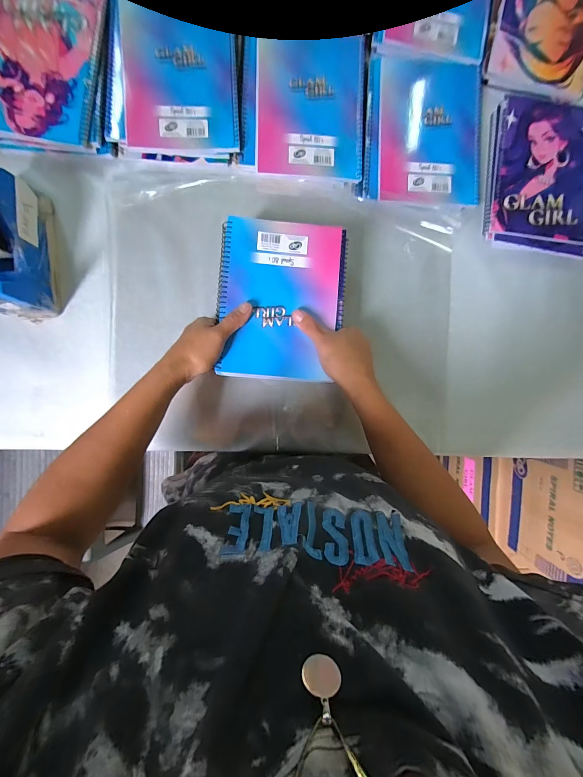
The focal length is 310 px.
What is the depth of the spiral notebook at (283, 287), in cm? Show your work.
Edge pixels: (280, 221), (280, 379)
Actual size ≈ 19.9 cm
Size in the image = 379 - 221 = 158 px
Depth = focal length · actual size / size in the image = 310 · 19.9 / 158 = 39.0 cm
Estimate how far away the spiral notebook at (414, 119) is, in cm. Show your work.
Edge pixels: (422, 57), (422, 204)
Actual size ≈ 20.8 cm
Size in the image = 204 - 57 = 147 px
Depth = focal length · actual size / size in the image = 310 · 20.8 / 147 = 43.9 cm
